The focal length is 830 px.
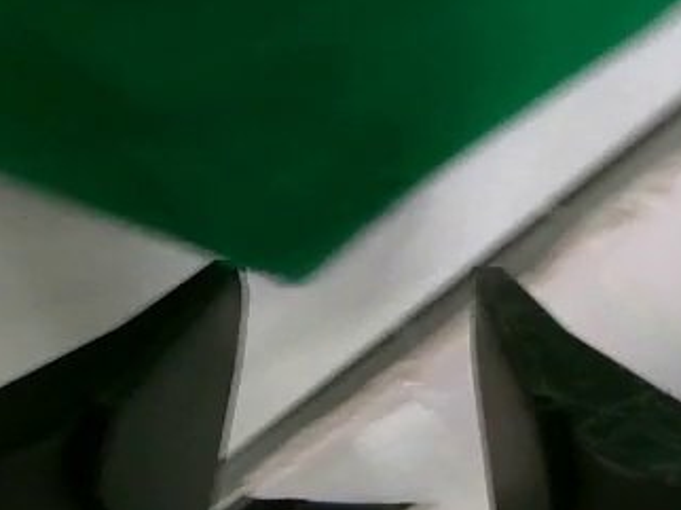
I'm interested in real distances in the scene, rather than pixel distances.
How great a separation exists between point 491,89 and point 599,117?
43 millimetres

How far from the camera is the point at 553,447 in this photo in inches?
3.01

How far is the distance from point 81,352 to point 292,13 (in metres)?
0.054

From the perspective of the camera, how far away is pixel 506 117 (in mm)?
154

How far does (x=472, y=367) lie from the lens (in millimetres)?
243

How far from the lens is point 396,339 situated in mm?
221

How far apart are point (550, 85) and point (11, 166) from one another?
0.093 metres

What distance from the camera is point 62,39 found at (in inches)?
4.17

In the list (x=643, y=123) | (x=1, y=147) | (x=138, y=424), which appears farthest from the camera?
(x=643, y=123)

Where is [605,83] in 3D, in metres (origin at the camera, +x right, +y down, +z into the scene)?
(0.055, -0.036, 0.168)

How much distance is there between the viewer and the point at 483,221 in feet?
0.629

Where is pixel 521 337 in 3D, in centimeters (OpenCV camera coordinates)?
(2.3, 1.0, 10.6)

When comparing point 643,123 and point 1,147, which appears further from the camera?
point 643,123

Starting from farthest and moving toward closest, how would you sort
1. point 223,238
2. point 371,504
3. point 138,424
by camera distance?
1. point 371,504
2. point 223,238
3. point 138,424

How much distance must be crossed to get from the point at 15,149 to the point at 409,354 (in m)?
0.133

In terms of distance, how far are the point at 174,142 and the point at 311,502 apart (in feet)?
0.587

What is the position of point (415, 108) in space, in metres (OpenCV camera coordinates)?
(0.013, -0.025, 0.142)

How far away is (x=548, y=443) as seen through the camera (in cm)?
7.7

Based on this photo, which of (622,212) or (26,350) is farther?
(622,212)

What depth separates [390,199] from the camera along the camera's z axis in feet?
0.527

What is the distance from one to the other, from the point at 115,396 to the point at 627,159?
148 millimetres

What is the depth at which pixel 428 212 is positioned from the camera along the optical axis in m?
0.179

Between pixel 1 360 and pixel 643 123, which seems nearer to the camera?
pixel 1 360
